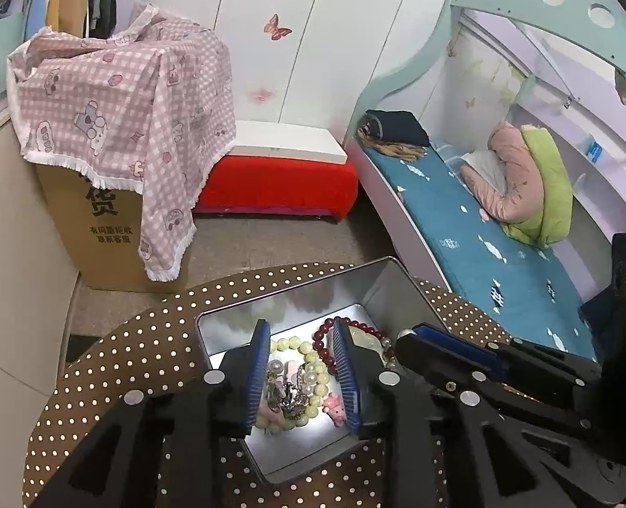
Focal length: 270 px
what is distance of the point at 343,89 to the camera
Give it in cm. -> 121.3 cm from the camera.
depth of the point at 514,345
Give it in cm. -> Looks like 12.2 cm.
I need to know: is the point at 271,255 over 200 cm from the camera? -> No.
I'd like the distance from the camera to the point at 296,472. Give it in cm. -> Close to 9.7 cm.
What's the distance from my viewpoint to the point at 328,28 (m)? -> The depth is 0.941 m.
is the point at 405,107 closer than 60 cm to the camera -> No.
